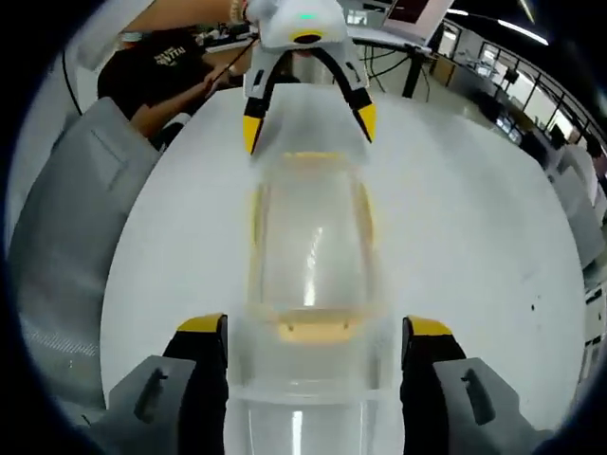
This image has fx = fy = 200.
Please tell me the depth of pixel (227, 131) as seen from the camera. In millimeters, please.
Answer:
Looks like 267 millimeters.
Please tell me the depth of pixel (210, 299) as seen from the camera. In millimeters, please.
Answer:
Looks like 152 millimeters.
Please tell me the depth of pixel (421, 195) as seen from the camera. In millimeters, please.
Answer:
Looks like 214 millimeters.
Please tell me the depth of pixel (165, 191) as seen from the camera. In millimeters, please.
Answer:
Looks like 209 millimeters.
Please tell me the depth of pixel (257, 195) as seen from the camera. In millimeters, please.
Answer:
Looks like 204 millimeters.
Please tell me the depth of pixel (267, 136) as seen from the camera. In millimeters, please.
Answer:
Looks like 256 millimeters.
